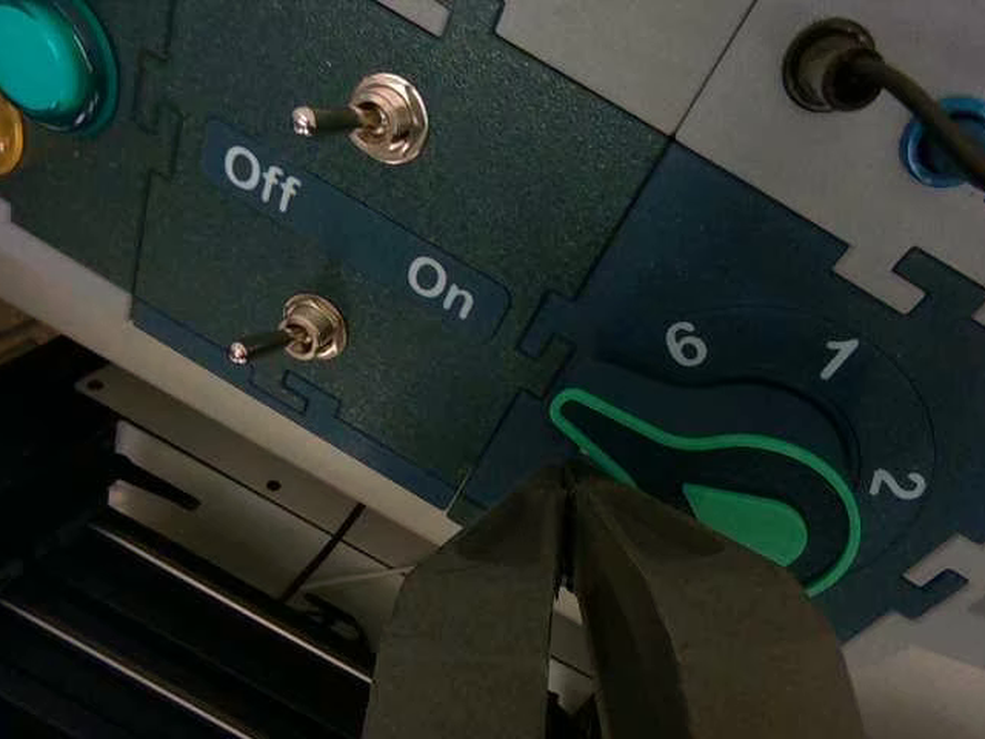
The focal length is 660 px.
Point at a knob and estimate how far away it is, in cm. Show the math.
Location: (380, 116)
Opposite edges: (354, 141), (376, 74)
Apparent size = sqrt((376 - 354)^2 + (141 - 74)^2) = 71 px
Actual size: about 1.4 cm
Distance from the camera = focal length * actual size / apparent size = 660 * 1.4 / 71 = 13.0 cm
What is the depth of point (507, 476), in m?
0.161
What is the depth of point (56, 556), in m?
0.326
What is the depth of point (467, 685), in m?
0.069
